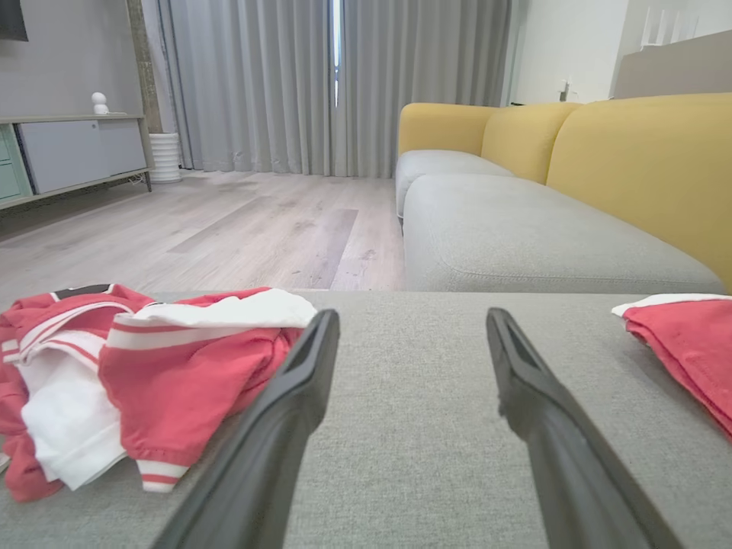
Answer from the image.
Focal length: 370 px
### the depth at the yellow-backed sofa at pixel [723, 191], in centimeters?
Around 66.1 centimeters.

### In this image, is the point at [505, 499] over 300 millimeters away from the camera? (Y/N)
N.

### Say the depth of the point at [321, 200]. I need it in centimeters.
Around 266.4 centimeters.

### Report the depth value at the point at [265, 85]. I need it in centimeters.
Around 346.7 centimeters.

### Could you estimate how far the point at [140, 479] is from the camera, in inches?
Around 8.2 inches.

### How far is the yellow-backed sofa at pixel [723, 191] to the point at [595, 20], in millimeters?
Around 1609 millimeters.

